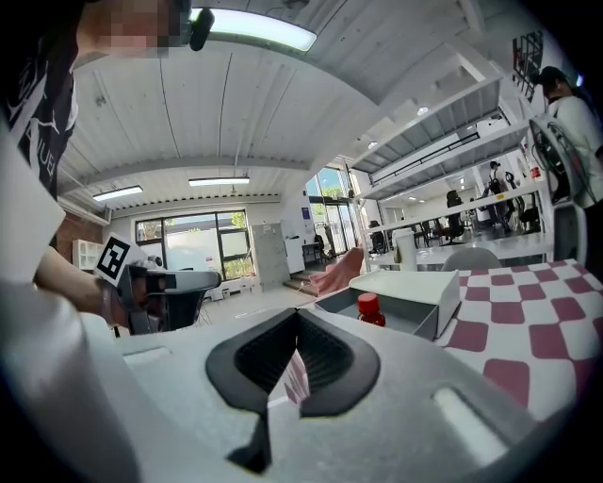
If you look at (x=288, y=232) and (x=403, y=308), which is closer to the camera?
(x=403, y=308)

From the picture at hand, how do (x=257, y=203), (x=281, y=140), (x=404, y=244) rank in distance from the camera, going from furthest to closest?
(x=257, y=203) > (x=281, y=140) > (x=404, y=244)

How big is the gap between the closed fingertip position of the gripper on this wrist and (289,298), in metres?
3.012

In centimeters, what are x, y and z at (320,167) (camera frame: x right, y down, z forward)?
(49.1, -156.5, 293.8)

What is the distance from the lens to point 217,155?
2167mm

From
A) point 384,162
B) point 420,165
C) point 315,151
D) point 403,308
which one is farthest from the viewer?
point 315,151

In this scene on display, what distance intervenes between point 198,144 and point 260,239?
2.686 metres

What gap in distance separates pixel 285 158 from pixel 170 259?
4134 millimetres

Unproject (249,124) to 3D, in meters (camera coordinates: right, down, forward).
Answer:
(-0.733, -1.689, 1.737)

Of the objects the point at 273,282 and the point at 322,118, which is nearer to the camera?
the point at 322,118

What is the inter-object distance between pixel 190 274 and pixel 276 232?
403.3cm

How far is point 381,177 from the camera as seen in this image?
20.654ft

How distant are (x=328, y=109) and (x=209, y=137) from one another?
185.6cm

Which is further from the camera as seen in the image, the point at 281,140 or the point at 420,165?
the point at 281,140

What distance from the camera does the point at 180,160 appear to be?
6.127 feet

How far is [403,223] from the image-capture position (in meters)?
1.206

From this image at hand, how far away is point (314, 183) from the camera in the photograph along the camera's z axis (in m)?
5.818

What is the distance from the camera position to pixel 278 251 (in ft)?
13.466

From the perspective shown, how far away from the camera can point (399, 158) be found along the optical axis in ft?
4.967

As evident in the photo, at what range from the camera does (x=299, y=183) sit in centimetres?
370.4

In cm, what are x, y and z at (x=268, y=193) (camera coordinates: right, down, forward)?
(-98.9, -144.8, 446.8)

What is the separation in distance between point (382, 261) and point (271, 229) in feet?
10.536

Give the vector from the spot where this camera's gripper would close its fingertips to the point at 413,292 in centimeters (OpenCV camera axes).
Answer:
(21.8, 4.7, 10.6)

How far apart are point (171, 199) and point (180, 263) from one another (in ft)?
5.966

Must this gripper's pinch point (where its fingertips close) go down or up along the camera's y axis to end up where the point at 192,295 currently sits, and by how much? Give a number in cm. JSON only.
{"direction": "down", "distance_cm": 3.2}

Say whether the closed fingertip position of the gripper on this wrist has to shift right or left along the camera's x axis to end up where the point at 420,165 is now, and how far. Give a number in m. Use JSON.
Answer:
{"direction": "right", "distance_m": 1.073}

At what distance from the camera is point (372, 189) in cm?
142.9
